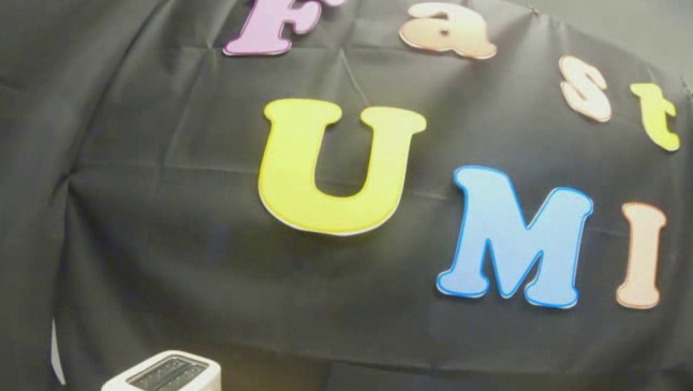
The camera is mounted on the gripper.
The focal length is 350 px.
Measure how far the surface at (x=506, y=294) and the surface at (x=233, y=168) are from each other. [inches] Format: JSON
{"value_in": 26.9}
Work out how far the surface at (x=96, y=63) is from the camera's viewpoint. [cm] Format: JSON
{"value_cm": 67.1}
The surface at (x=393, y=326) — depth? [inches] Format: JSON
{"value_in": 26.1}
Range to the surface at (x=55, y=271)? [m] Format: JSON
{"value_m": 0.594}
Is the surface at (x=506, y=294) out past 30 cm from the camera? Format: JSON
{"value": true}
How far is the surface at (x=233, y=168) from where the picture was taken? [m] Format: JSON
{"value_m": 0.745}
